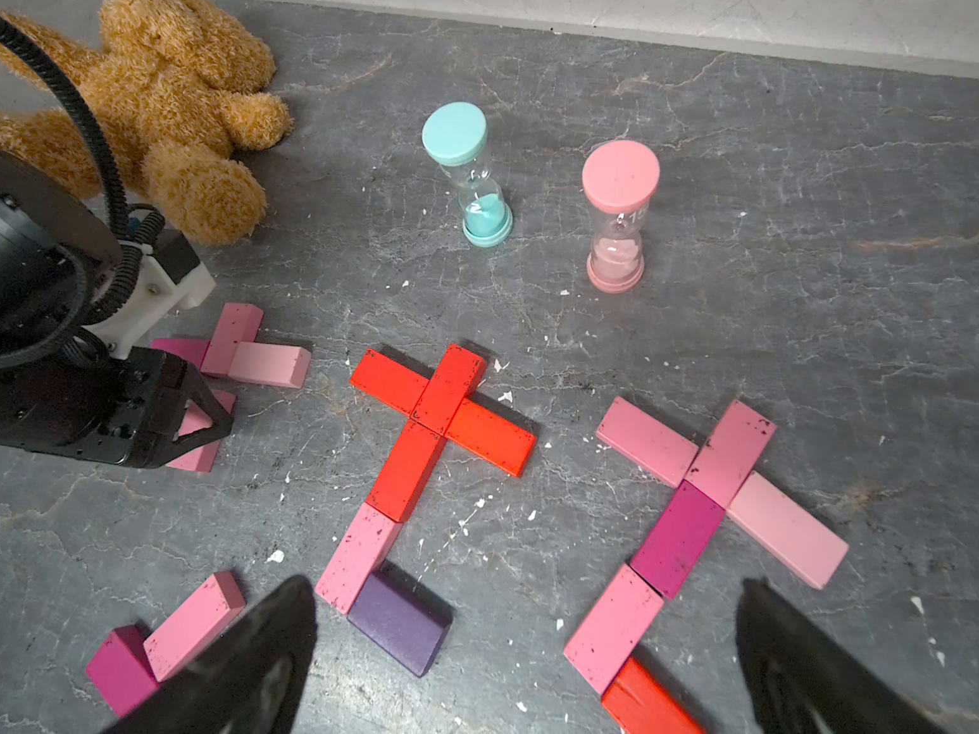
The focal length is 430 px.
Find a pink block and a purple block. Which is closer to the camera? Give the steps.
Pink block: at (214, 605), depth ≈ 28.8 cm
Purple block: at (690, 519), depth ≈ 25.7 cm
Compare the depths: 25.7 < 28.8
Closer: purple block
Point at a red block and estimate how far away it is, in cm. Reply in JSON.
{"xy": [404, 476], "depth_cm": 29.4}
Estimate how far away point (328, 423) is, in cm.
33.3
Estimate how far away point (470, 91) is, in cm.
42.9
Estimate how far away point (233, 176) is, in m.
0.359
